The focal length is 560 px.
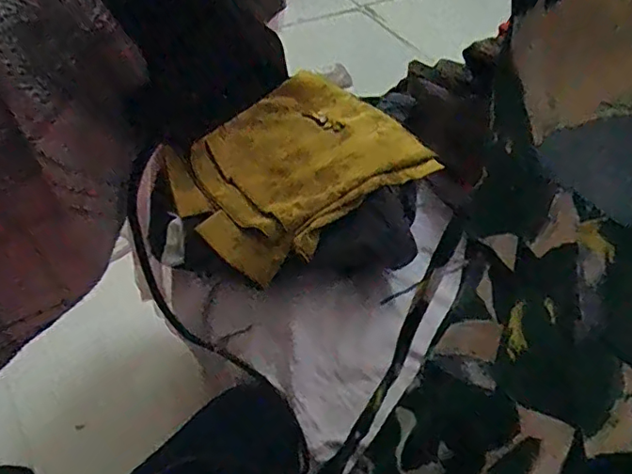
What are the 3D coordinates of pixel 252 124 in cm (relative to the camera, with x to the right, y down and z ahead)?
(-8.8, -15.6, 77.1)

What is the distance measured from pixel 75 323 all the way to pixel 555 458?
887 millimetres

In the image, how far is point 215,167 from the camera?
2.278ft

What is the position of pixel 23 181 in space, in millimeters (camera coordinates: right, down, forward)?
(-122, -23, 233)

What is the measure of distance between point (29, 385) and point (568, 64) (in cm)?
105.5

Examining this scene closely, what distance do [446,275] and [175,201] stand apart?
373 mm

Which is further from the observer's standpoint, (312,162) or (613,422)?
(312,162)

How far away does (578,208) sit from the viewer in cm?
30.1

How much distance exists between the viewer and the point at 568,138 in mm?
300

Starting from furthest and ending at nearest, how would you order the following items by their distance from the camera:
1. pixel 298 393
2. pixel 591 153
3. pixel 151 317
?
pixel 151 317
pixel 298 393
pixel 591 153

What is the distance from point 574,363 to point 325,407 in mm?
349

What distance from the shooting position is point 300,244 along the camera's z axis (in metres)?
0.609

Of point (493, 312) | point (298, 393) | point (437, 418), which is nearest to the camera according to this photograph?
point (493, 312)

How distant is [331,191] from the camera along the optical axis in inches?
25.03

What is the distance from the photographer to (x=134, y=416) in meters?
1.146

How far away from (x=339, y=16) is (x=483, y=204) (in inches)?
79.51

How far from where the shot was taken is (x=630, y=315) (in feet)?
0.927

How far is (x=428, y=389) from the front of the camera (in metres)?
0.427

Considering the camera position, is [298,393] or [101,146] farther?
[298,393]

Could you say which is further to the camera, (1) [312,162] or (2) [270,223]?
(1) [312,162]

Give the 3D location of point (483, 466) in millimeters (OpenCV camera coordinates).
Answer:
(118, 161, 390)

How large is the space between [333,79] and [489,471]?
59.5 centimetres

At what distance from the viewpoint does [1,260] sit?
0.247m
